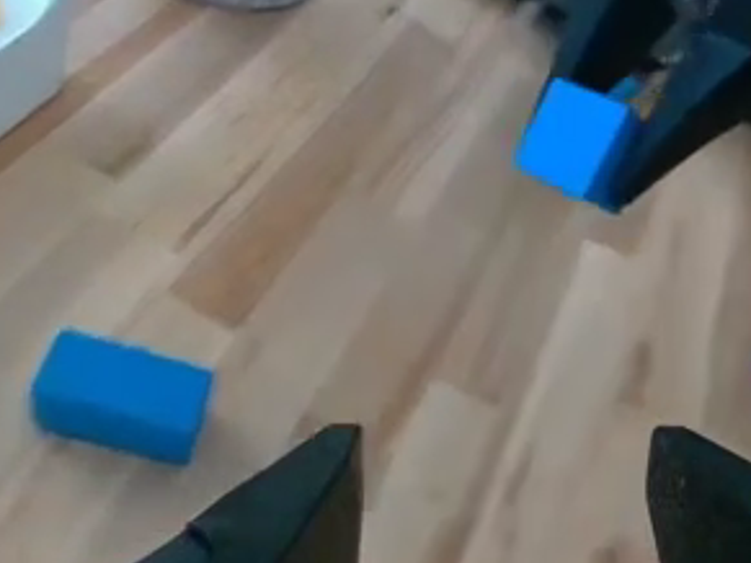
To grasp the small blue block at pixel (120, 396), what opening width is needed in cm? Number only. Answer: 3.9
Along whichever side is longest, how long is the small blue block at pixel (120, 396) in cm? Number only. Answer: 6.2
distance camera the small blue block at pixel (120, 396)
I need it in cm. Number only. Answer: 31.2
